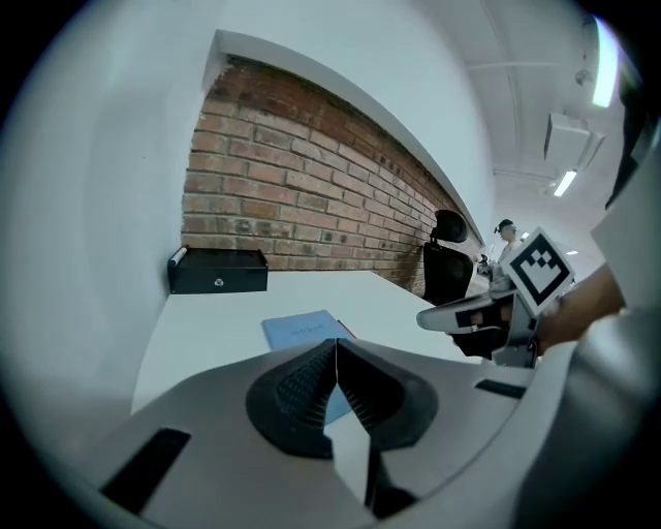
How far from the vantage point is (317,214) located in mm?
573

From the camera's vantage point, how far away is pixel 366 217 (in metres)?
0.71

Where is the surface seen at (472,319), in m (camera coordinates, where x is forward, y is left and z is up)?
(0.131, -0.153, -0.062)

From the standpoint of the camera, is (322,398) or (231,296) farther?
(231,296)

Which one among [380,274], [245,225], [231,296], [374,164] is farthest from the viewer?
[380,274]

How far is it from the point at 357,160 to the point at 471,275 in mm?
795

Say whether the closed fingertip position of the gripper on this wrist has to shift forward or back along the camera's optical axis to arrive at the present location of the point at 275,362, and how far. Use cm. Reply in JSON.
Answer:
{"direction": "back", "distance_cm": 3.7}

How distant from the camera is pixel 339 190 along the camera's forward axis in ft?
1.93

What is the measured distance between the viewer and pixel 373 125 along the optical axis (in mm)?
560

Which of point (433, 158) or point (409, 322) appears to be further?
point (433, 158)

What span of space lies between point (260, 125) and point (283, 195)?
239mm

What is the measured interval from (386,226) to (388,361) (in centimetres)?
82.9

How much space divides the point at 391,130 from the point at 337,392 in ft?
2.87

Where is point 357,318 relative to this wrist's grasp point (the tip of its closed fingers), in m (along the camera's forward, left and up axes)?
(0.271, -0.057, -0.089)

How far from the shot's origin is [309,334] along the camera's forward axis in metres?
0.28

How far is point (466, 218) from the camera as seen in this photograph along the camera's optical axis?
1590 millimetres

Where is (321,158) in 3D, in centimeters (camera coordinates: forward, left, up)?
(50.5, 3.9, 37.9)

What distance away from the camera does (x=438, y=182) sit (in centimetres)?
101.1

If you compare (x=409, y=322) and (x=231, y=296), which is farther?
(x=409, y=322)

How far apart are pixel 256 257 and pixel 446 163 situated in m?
1.14

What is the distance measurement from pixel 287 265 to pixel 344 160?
0.47m

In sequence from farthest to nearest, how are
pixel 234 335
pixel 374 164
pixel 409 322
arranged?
pixel 374 164 → pixel 409 322 → pixel 234 335

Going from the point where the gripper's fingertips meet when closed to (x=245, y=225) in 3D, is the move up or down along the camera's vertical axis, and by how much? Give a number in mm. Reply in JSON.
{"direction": "up", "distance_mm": 170}

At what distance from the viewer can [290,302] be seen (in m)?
0.39

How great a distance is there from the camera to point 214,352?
0.19m

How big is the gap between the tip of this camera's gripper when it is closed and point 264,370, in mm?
62

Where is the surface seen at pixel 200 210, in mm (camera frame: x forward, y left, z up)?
(358, 377, 151)
